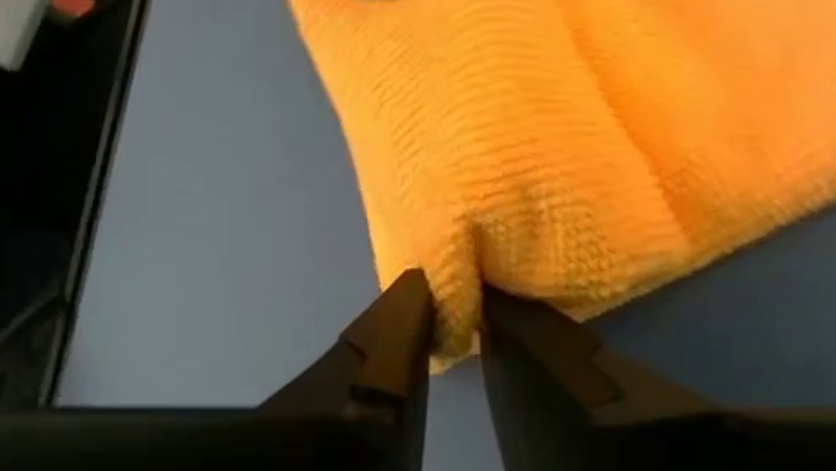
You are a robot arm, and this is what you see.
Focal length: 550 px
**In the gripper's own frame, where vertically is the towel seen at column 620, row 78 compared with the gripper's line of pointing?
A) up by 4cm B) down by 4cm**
A

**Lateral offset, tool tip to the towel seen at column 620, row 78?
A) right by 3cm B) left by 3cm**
A

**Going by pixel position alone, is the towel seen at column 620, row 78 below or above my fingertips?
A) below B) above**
B

